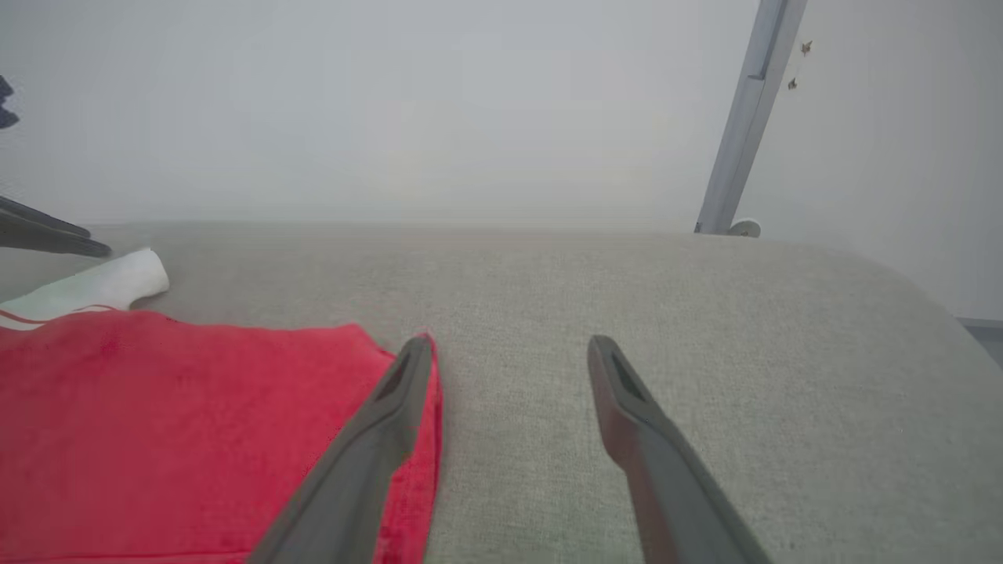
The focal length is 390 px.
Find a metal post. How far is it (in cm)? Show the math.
Position in the image: (744, 118)
Endpoints: (730, 109), (767, 121)
Size in the image = √((767 - 730)² + (121 - 109)²) = 39 px
Physical size ≈ 5.0 cm
Depth = focal length × physical size / size in the image = 390 × 5.0 / 39 = 50.0 cm
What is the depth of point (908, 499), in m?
0.176
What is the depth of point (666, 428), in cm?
7.6
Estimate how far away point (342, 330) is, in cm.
26.4
